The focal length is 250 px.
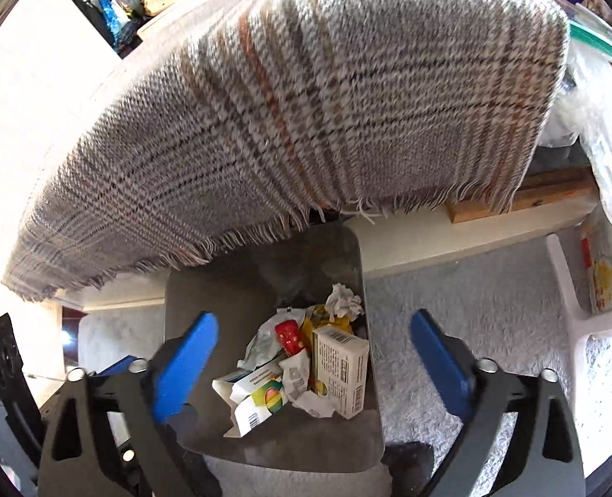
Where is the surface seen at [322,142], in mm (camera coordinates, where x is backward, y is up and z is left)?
(-110, 49, -8)

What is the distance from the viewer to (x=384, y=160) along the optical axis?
123mm

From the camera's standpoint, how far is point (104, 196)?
4.69 inches

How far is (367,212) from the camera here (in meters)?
0.173

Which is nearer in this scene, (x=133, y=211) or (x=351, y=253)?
(x=133, y=211)

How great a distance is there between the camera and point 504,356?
0.282 m

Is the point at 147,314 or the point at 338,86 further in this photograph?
the point at 147,314

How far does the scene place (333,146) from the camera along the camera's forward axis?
0.370 ft

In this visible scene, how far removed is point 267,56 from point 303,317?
1.050 feet

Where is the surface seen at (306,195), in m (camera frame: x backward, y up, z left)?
(-0.151, 0.032, 0.000)

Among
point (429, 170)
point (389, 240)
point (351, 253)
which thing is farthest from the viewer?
point (389, 240)

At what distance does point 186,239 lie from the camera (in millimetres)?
184

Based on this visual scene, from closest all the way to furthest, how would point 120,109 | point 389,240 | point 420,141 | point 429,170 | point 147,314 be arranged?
point 120,109 < point 420,141 < point 429,170 < point 389,240 < point 147,314

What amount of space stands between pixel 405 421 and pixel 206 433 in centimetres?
28.5

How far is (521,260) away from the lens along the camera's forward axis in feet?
1.037

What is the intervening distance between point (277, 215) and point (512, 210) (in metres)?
0.388

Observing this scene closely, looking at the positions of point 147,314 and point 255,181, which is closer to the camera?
point 255,181

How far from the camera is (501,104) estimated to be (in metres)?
0.079

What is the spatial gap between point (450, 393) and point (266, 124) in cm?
12.6

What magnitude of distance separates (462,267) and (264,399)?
1.123 ft

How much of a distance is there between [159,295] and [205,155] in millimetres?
495

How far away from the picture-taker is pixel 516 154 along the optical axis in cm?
10.3

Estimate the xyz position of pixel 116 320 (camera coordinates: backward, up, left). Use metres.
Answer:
(-0.561, -0.207, 0.545)
